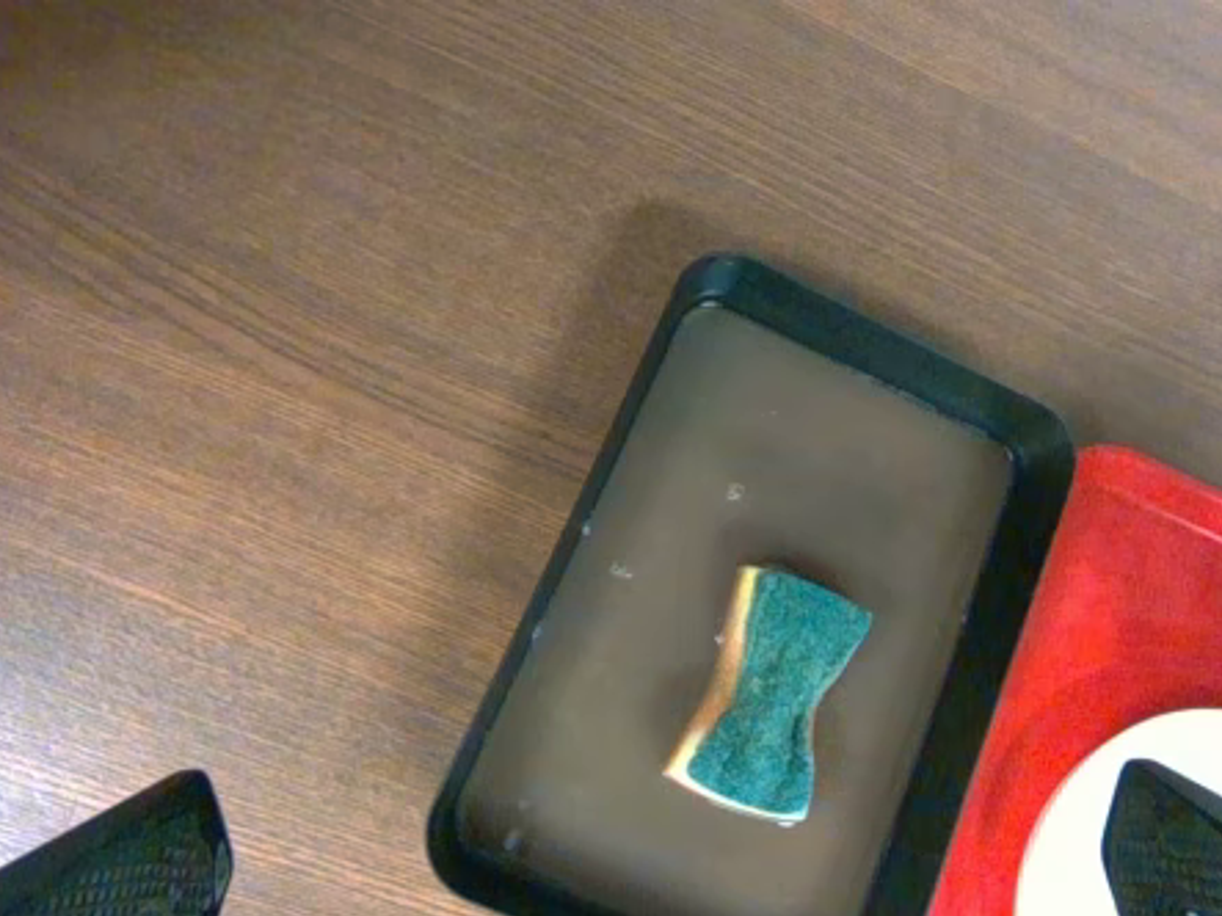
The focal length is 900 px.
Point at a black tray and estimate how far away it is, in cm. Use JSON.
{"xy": [729, 280], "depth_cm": 39.1}
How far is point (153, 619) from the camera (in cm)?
34.4
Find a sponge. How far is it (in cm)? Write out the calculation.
Position in the image: (795, 624)
Edge pixels: (730, 806), (813, 583)
Size in pixels = sqrt((813 - 730)^2 + (806 - 583)^2) = 238 px
True size ≈ 9.4 cm
Depth = focal length * true size / size in pixels = 900 * 9.4 / 238 = 35.5 cm
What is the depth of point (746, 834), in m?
0.37
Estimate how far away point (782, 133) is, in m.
0.43
